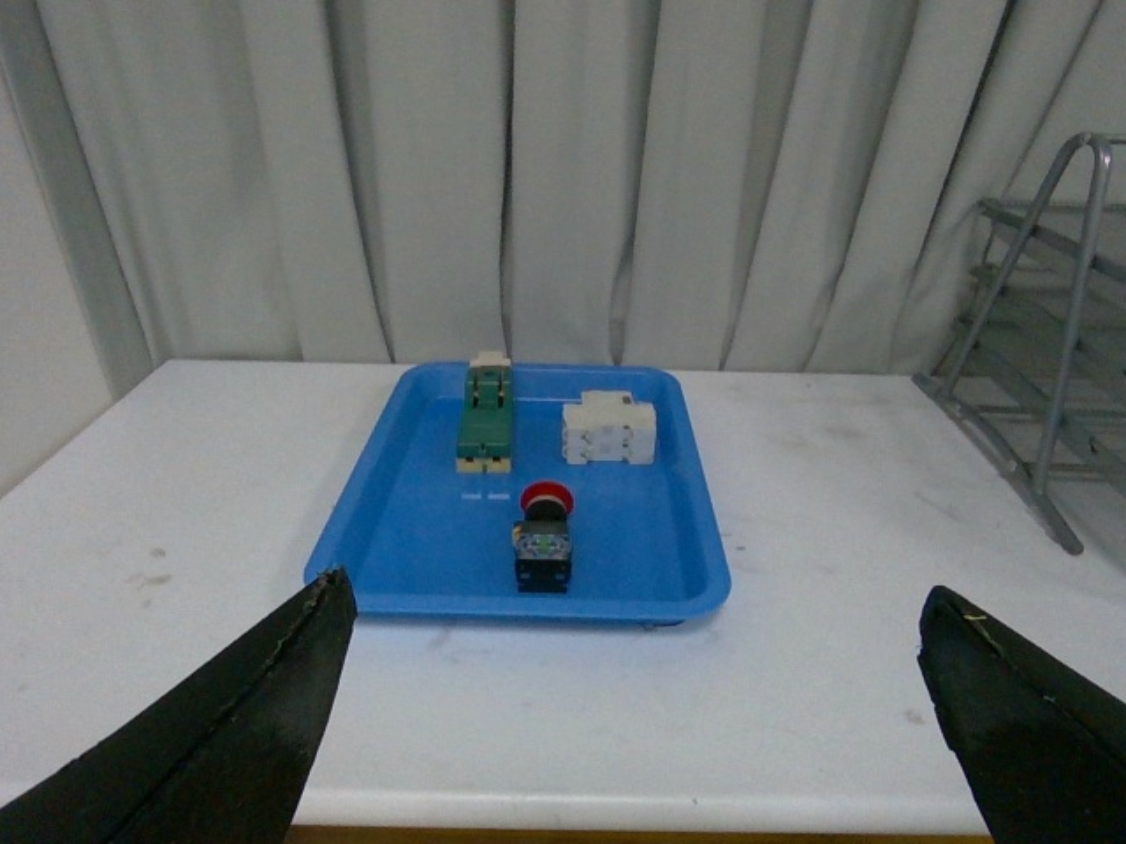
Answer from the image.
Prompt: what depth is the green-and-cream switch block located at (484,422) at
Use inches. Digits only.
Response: 23.4

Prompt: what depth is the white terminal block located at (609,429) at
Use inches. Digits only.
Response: 22.9

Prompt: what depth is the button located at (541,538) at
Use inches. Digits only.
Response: 18.0

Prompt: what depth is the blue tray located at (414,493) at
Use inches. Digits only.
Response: 21.8

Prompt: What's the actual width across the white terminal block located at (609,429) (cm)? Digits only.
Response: 7.6

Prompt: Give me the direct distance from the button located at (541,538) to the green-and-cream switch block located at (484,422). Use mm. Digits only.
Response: 166

